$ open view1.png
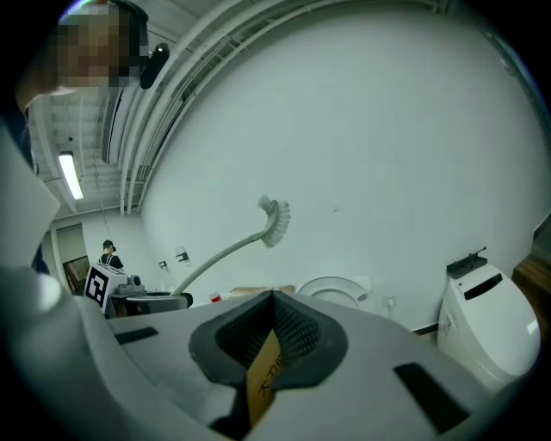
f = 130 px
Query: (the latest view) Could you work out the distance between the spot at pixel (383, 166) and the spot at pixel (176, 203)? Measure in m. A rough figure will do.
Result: 1.83 m
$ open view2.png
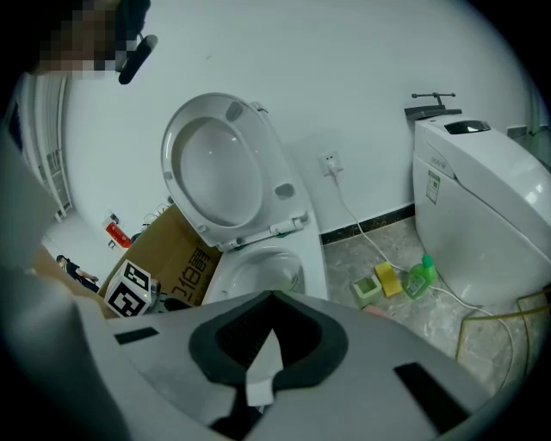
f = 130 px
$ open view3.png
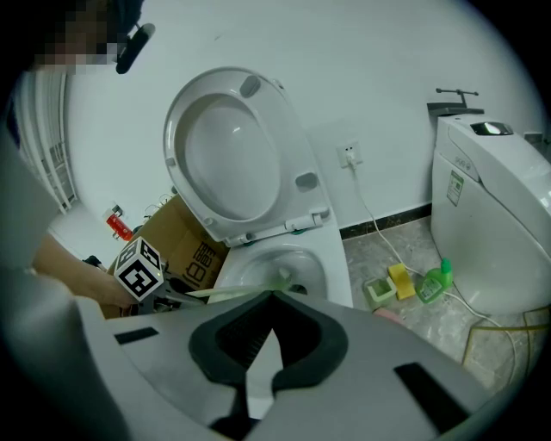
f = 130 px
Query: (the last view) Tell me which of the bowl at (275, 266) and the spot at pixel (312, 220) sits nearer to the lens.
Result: the spot at pixel (312, 220)
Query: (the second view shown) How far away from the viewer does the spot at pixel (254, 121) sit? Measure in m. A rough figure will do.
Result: 0.21 m
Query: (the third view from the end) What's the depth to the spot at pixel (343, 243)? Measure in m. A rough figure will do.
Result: 0.62 m
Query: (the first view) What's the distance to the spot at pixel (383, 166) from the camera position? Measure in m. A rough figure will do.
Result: 0.47 m
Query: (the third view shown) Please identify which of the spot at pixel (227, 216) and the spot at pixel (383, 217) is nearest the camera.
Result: the spot at pixel (227, 216)
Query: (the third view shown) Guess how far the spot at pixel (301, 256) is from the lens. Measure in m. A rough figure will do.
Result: 0.35 m
